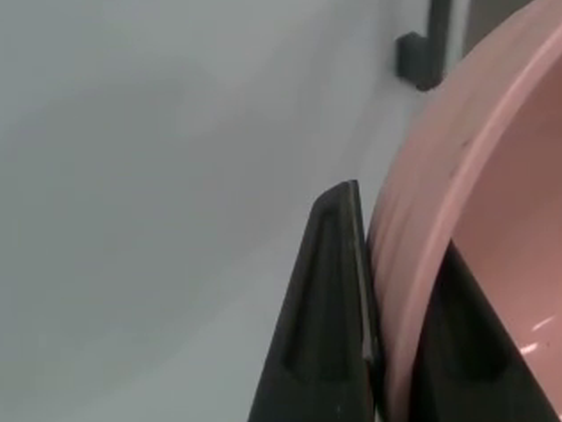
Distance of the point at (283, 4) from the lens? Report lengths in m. From the lens, the point at (283, 4) is about 0.21 metres away.
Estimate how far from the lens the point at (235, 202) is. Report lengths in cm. The camera sees the point at (235, 202) at a depth of 27 centimetres.
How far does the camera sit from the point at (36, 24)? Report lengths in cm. From the viewpoint of this photo, the point at (36, 24) is 17 centimetres away.
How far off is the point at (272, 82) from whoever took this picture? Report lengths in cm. The range from the camera to the point at (272, 82) is 23 centimetres.
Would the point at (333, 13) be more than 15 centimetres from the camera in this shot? Yes
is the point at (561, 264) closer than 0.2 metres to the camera Yes
